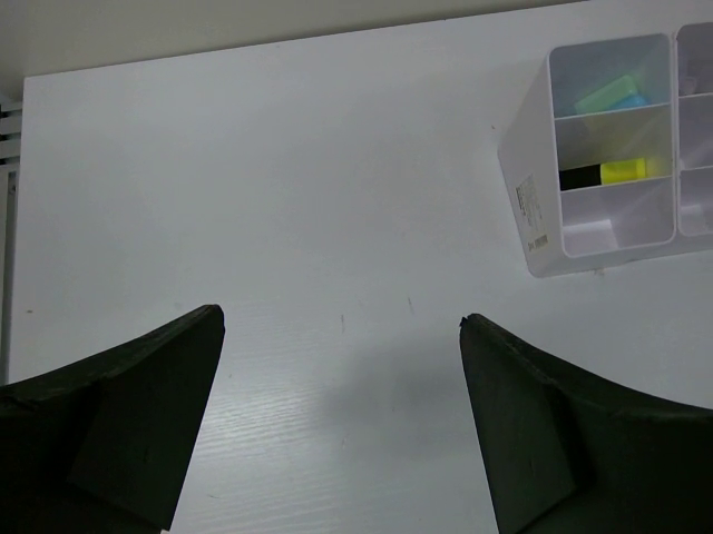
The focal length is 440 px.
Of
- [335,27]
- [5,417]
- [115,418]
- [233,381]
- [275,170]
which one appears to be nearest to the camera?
[5,417]

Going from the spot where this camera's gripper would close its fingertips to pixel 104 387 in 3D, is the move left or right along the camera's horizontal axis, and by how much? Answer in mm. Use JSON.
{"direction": "left", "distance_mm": 42}

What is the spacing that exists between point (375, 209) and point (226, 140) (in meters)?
0.172

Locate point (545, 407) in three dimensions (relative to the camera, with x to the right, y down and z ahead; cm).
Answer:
(3.6, 2.6, 8.2)

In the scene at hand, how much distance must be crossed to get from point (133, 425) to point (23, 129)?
0.508 m

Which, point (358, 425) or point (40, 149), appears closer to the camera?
point (358, 425)

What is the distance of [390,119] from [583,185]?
0.650 feet

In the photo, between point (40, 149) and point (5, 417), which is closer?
point (5, 417)

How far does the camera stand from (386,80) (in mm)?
469

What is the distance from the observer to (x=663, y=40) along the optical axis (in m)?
0.324

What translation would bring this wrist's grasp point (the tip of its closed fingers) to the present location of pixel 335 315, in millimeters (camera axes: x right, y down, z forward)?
(-13, 24, 252)

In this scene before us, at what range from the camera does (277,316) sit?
401 millimetres

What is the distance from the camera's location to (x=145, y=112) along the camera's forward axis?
460 millimetres

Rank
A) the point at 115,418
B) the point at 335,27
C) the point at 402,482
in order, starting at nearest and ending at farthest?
the point at 115,418, the point at 402,482, the point at 335,27

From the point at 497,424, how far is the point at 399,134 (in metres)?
0.387

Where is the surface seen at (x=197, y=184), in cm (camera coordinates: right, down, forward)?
(-15.9, -8.7, 43.8)

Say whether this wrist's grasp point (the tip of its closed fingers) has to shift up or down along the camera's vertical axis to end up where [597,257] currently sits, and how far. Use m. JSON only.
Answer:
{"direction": "up", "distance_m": 0.028}

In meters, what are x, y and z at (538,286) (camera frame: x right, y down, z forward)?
(0.170, 0.014, 0.408)

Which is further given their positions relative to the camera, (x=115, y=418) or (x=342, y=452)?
(x=342, y=452)

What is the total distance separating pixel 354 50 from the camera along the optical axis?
47.9 cm

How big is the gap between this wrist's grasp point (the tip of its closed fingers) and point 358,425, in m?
0.254

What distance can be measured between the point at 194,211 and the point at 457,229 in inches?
10.15

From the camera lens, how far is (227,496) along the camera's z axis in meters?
0.361

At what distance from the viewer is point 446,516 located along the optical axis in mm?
356

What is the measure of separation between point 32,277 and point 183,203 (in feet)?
0.514

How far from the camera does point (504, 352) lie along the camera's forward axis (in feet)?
0.343

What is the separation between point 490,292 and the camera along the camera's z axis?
1.333 ft
